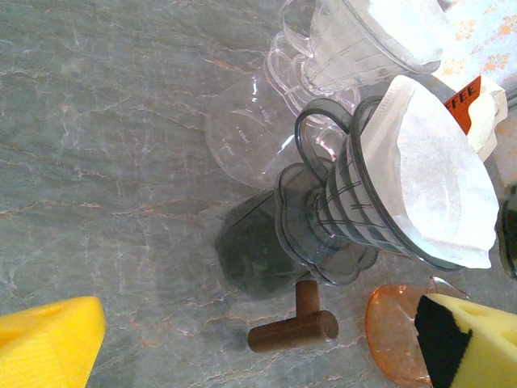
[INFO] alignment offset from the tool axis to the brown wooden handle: 1.4 in to the right / 3.5 in down
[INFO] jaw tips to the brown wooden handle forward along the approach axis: 2.9 in
